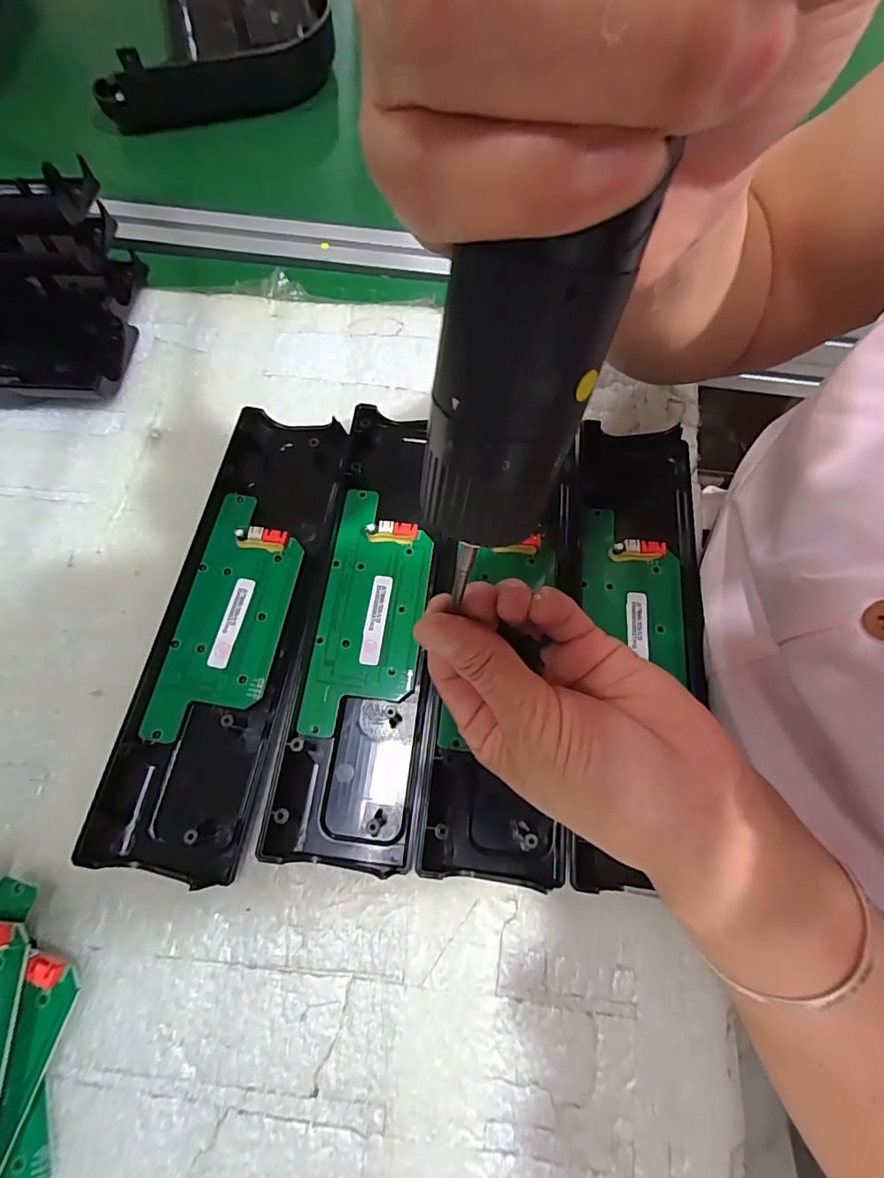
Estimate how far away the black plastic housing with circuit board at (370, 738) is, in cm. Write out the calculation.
Endpoints: (422, 420), (321, 864)
Physical span: about 24.6 cm
Span in the image = sqrt((422 - 321)^2 + (864 - 420)^2) = 455 px
Focal length: about 500 px
Distance from the camera = focal length * physical span / span in the image = 500 * 24.6 / 455 = 27.0 cm
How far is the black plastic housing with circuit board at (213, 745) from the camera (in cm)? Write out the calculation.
Endpoints: (298, 428), (150, 872)
Physical span: about 24.9 cm
Span in the image = sqrt((298 - 150)^2 + (872 - 428)^2) = 468 px
Distance from the camera = focal length * physical span / span in the image = 500 * 24.9 / 468 = 26.6 cm
